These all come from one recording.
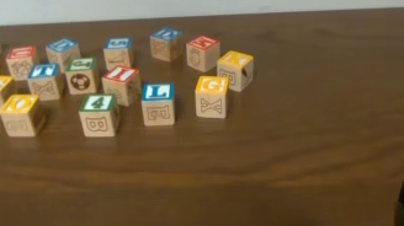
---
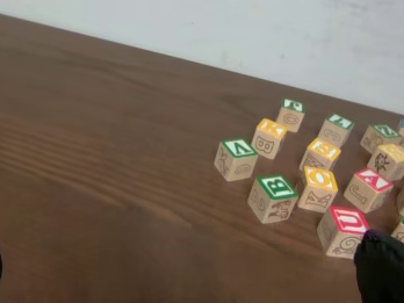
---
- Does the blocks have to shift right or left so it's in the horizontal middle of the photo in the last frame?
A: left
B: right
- A: left
